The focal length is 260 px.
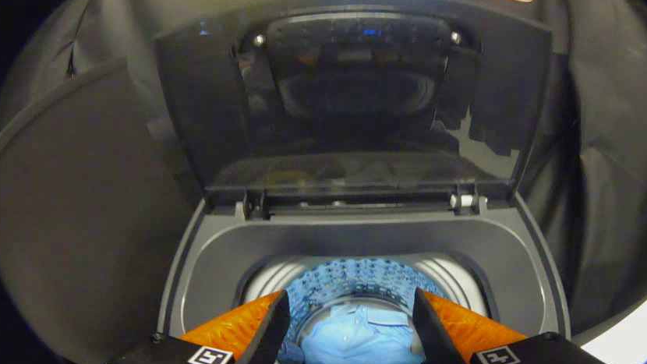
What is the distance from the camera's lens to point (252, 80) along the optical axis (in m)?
0.198

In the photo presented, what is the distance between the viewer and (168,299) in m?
0.182

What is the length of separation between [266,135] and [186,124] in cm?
8.7

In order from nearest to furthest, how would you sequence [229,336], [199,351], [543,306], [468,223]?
[199,351] < [229,336] < [543,306] < [468,223]

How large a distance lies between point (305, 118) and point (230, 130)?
0.075m

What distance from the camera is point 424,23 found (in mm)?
149

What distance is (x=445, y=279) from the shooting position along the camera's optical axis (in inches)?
10.20

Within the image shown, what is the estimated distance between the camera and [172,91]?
20.2cm

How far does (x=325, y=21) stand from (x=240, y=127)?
13.1 cm

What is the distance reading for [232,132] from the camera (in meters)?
0.232

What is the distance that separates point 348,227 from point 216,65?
8.55 inches

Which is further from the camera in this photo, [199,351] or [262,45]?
[262,45]

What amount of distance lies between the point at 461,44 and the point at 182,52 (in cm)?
23.8

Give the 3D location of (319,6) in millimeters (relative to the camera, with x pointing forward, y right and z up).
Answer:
(149, -9, 152)

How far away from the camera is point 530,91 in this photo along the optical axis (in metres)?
0.168

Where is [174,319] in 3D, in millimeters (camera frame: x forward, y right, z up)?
(173, -145, -139)

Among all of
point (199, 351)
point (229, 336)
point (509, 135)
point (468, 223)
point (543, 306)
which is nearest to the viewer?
point (199, 351)

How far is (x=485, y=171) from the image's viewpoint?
0.236 metres

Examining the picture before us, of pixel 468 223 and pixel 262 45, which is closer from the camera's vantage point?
pixel 262 45

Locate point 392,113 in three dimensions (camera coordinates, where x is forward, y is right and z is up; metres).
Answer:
(0.210, 0.058, 0.070)

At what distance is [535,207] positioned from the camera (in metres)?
0.761

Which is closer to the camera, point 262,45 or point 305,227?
point 262,45

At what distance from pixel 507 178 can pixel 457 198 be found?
0.220 ft
